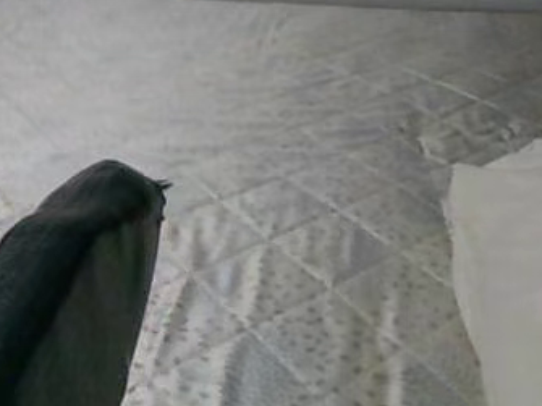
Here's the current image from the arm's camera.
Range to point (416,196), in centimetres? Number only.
79.9

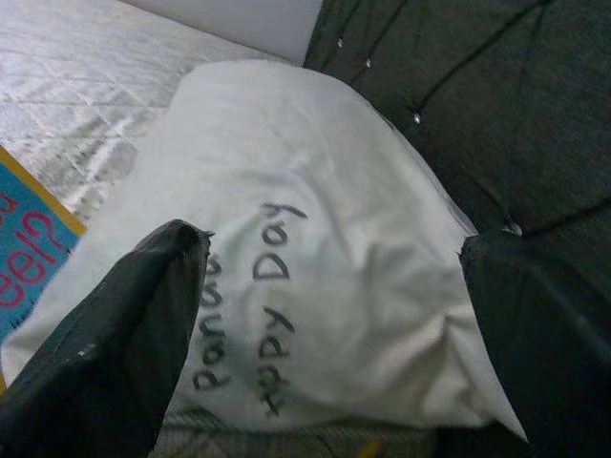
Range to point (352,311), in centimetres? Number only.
25.1

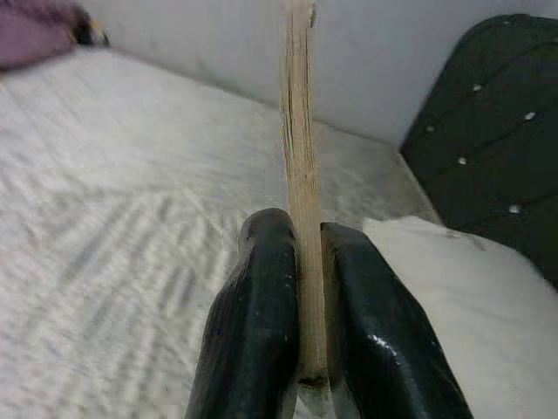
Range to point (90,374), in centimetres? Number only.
41.7

